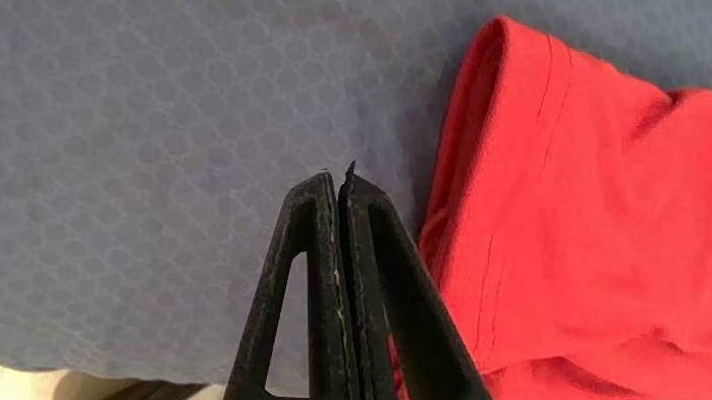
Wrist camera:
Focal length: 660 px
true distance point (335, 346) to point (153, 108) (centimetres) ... 11.7
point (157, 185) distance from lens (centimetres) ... 18.9
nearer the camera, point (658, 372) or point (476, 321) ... point (476, 321)
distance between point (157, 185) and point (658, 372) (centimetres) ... 20.6
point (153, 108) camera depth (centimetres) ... 18.2
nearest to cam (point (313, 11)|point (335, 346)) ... point (335, 346)
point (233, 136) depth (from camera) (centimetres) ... 19.2
